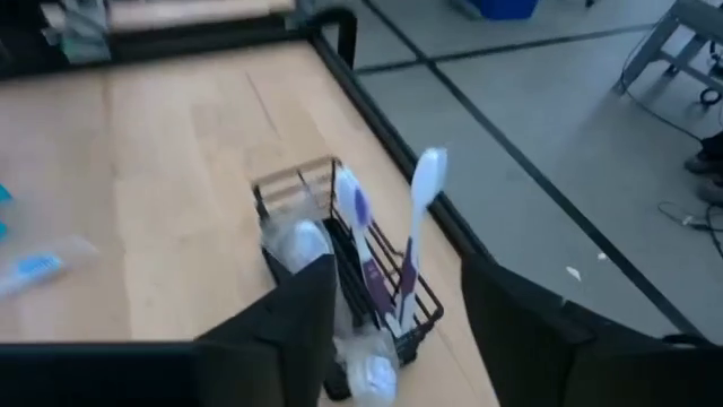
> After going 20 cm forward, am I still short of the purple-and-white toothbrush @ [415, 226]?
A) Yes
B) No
B
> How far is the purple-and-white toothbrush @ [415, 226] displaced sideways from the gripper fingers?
1.9 cm right
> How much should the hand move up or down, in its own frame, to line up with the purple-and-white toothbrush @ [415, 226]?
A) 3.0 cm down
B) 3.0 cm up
A
